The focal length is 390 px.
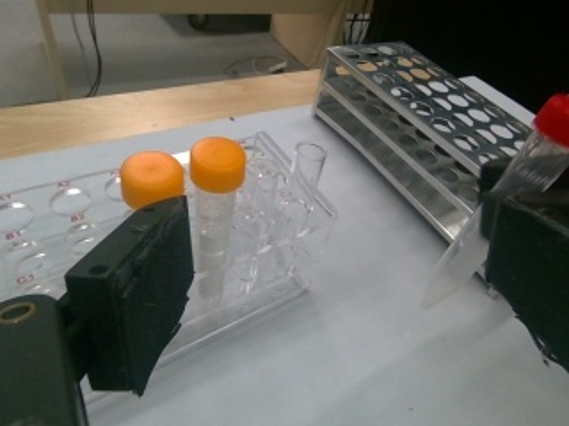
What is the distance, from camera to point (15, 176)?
0.281m

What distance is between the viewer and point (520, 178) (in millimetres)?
140

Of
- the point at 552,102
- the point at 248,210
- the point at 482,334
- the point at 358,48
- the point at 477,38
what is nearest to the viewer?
the point at 552,102

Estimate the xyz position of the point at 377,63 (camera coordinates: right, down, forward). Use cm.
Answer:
(8.5, -13.7, 34.8)

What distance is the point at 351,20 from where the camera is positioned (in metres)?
1.910

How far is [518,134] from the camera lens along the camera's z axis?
0.986ft

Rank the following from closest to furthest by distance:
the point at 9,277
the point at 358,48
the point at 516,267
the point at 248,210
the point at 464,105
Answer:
the point at 516,267 < the point at 9,277 < the point at 248,210 < the point at 464,105 < the point at 358,48

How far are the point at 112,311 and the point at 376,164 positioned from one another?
302 millimetres

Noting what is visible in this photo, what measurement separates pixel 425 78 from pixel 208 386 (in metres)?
0.301

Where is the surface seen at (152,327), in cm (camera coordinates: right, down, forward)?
(-2.6, 2.2, 7.6)

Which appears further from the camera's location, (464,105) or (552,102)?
(464,105)

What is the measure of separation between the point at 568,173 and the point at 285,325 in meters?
0.165

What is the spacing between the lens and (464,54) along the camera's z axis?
116.9 centimetres

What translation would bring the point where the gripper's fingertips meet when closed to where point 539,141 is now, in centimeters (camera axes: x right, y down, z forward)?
(7.4, -2.7, 1.8)

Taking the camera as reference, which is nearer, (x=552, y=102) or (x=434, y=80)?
(x=552, y=102)

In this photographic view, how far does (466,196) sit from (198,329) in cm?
20.7

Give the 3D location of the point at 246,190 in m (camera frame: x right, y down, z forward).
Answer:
(-0.020, -0.012, 0.207)

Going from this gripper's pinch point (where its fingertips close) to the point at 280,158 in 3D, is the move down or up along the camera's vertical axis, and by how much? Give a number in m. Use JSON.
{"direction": "up", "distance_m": 0.034}

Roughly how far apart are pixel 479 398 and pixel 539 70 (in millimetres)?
1065

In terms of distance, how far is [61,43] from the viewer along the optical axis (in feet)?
5.878

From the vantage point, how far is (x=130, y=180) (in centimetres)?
12.7

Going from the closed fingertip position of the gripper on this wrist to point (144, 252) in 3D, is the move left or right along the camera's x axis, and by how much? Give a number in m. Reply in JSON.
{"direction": "left", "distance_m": 0.041}

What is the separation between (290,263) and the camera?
22.0 cm

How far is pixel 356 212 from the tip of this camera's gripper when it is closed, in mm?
209

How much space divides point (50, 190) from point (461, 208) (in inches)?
10.10

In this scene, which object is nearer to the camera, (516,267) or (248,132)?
(516,267)

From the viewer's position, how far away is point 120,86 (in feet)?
5.395
